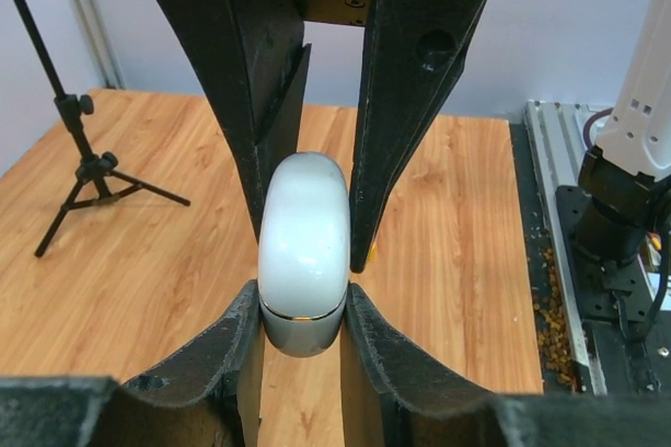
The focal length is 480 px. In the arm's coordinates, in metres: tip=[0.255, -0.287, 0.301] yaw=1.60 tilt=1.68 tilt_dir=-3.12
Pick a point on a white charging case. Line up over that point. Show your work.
White charging case: pixel (305, 255)
Where the gripper would land: below the image
Offset right in the image ~ 0.004 m
Offset up in the image ~ -0.020 m, ignoring height (the point only appears above the landing spot because of the viewpoint)
Image right, in the arm's axes = (cos(yaw), sin(yaw)) = (cos(1.60), sin(1.60)) = (-0.029, 1.000)
Image up, in the arm's axes = (-sin(yaw), cos(yaw)) = (-1.000, -0.029)
Move = offset right * image right + offset up * image up = 0.004 * (-0.029, 1.000) + (-0.020) * (-1.000, -0.029) = (0.020, 0.005) m
Goal = tip + move = (0.255, -0.287) + (0.020, 0.005) = (0.275, -0.282) m
Distance to move = sqrt(0.020**2 + 0.005**2) = 0.021 m
Already lined up (within 0.02 m)? 0.021 >= 0.02, so no
